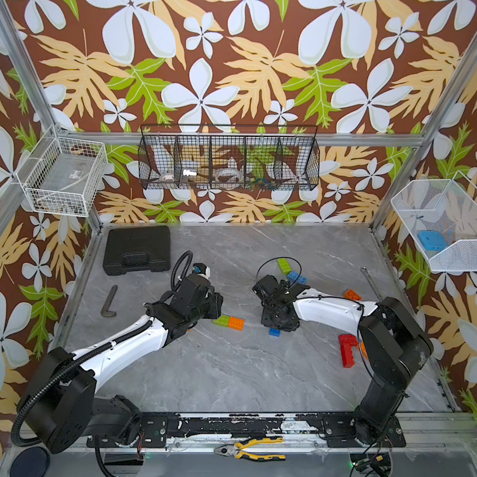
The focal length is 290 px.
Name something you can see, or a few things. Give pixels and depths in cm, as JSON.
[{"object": "black plastic tool case", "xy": [146, 250], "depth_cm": 107.1}, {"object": "grey allen key", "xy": [105, 311], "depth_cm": 97.2}]
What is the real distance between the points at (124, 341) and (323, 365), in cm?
62.4
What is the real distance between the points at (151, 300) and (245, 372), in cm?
39.6
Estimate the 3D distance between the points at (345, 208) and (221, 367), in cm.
81.6
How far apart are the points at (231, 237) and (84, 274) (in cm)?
59.6
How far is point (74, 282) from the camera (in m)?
1.10
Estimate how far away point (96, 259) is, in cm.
112.4
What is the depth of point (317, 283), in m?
1.05
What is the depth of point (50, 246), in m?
0.94
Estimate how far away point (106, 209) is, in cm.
122.9
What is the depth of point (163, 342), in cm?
59.4
